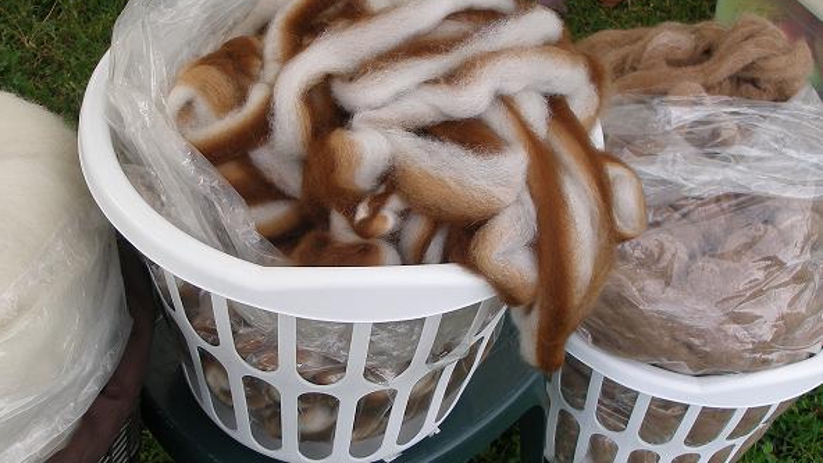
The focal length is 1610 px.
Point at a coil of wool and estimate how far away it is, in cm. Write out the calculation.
Position in the image: (419, 138)
Opposite edges: (206, 54), (640, 230)
Size in pixels = sqrt((640 - 206)**2 + (230 - 54)**2) = 468 px
Actual size ~ 39.5 cm
Depth = focal length * actual size / size in pixels = 1610 * 39.5 / 468 = 135.9 cm
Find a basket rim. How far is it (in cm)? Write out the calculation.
Position in the image: (253, 277)
Opposite edges: (82, 168), (487, 298)
Size in pixels = sqrt((487 - 82)**2 + (298 - 168)**2) = 425 px
Actual size ~ 33.8 cm
Depth = focal length * actual size / size in pixels = 1610 * 33.8 / 425 = 128.0 cm
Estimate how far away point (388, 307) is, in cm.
127.6
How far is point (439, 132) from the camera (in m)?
1.35
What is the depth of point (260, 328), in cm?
135.7
